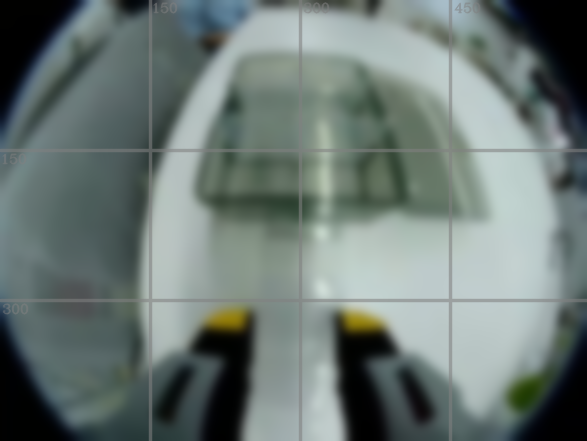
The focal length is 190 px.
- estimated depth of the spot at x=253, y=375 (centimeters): 10.7
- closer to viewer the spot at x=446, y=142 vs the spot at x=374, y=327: spot at x=374, y=327
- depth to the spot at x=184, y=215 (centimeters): 13.7
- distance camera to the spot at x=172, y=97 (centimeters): 18.6
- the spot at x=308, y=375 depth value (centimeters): 10.7
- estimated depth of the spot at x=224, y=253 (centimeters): 13.0
